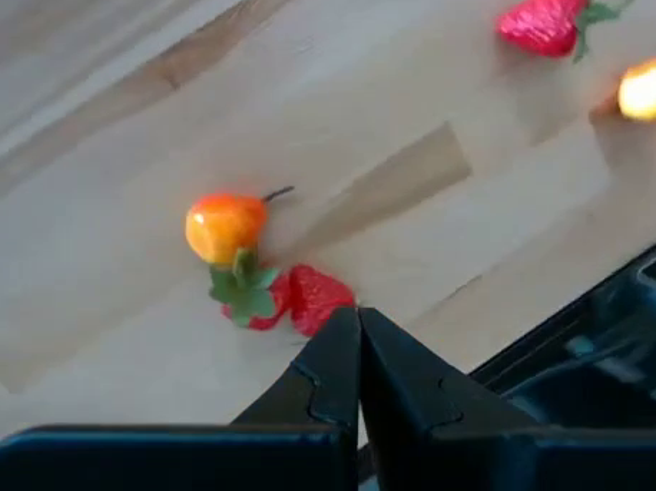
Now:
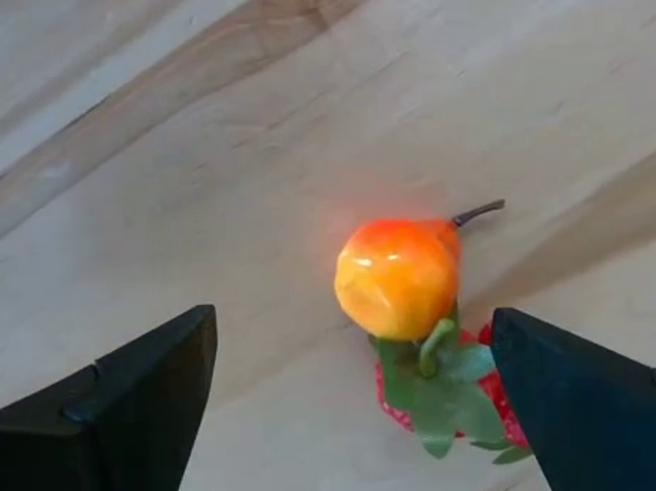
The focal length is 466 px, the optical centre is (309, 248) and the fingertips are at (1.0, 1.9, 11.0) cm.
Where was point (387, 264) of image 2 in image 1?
[210, 218]
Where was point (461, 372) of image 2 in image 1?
[260, 285]
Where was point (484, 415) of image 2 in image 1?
[272, 308]
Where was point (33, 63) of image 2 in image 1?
[7, 104]
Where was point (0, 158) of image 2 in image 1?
out of view
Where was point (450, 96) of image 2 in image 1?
[256, 124]
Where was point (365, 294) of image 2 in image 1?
[199, 235]
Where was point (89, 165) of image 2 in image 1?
[38, 165]
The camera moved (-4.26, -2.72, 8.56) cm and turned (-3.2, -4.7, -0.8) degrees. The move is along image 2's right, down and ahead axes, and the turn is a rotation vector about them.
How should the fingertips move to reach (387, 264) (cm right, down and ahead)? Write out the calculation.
Match in image 1: (210, 218)
Lens distortion: small
Without the rotation = (210, 218) rotated by (3.2, 4.7, 0.8) degrees = (250, 191)
Shift in x = 250 - 387 = -137 px
Pixels from centre = 250 - 309 = -59 px
Depth = (focal length * move right - pixels from centre * move ahead) / shift = (466 * (-4.26) - (-59) * 8.56) / (-137) = (-1985.16 - (-505.04)) / (-137) = -1480.12 / (-137) = 10.8 cm
Right of the camera = (x - centre x) * depth / focal length = (387 - 309) * 10.8 / 466 = 1.8 cm
Down from the camera = (y - centre y) * depth / focal length = (264 - 248) * 10.8 / 466 = 0.4 cm
From the fingertips = (right, down, depth) - fingertips = (1.8, 0.4, 10.8) - (1.0, 1.9, 11.0) = (0.8, -1.5, -0.2) cm
Would closing now pinch that exact spot? maybe
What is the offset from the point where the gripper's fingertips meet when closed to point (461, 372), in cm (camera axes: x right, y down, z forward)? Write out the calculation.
Match in image 1: (260, 285)
Lens distortion: small
Without the rotation = (260, 285) rotated by (3.2, 4.7, 0.8) degrees = (298, 258)
Shift in x = 298 - 461 = -163 px
Pixels from centre = 298 - 309 = -11 px
Depth = (focal length * move right - pixels from centre * move ahead) / shift = (466 * (-4.26) - (-11) * 8.56) / (-163) = (-1985.16 - (-94.16)) / (-163) = -1891 / (-163) = 11.6 cm
Right of the camera = (x - centre x) * depth / focal length = (461 - 309) * 11.6 / 466 = 3.8 cm
Down from the camera = (y - centre y) * depth / focal length = (372 - 248) * 11.6 / 466 = 3.1 cm
From the fingertips = (right, down, depth) - fingertips = (3.8, 3.1, 11.6) - (1.0, 1.9, 11.0) = (2.8, 1.2, 0.6) cm
Would closing now pinch that exact spot? maybe
